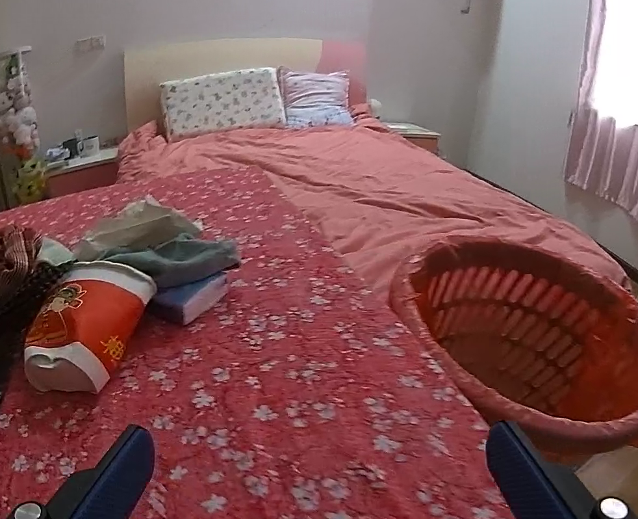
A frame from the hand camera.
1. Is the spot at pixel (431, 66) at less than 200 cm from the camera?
No
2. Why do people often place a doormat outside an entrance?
A doormat allows people to wipe dirt and moisture from their shoes before they enter.
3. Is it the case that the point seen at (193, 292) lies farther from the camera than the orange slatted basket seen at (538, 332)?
No
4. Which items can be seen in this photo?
The photo shows a bed with pillows, a slatted basket, a red and white container, some folded cloth, bedside tables and a curtain.
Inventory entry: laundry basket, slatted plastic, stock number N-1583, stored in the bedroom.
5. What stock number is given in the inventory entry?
N-1583
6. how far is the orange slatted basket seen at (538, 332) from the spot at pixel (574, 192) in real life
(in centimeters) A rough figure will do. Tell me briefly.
My estimate is 240 cm.
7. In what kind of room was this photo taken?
A bedroom
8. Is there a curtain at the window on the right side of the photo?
Yes, a curtain hangs at the window on the right.
